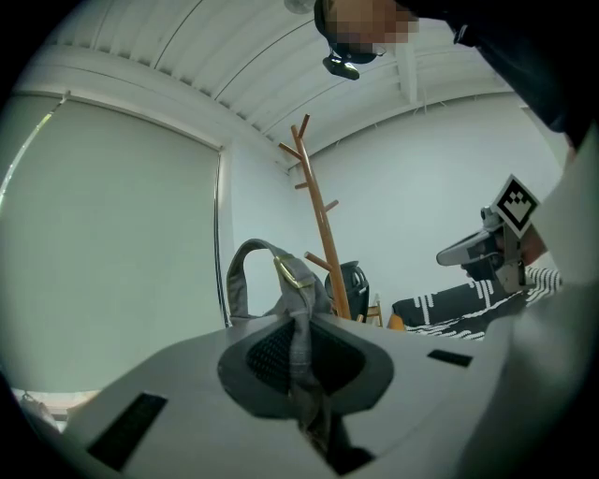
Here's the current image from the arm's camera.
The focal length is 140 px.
Operator: How far off is point (x=270, y=283) from whoever took this picture? In cm, please. A rough figure will do. Leave out the unit.
Robot: 119
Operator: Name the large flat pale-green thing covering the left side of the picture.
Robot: A roller blind
Operator: Camera distance of the coat stand at (x=326, y=234)? In cm, please. A rough figure will do. Leave out the unit.
Robot: 39
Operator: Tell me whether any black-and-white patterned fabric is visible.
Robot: Yes, on the right.
Operator: Camera distance of point (x=401, y=198)? In cm, please. A rough figure will do. Leave out the unit.
Robot: 131
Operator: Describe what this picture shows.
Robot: A fisheye view of a pale-walled room shows a gray strap held at a gripper in the foreground, a wooden coat stand, a large window blind, black-and-white fabric, and a person leaning in from the upper right holding a device with a square marker.
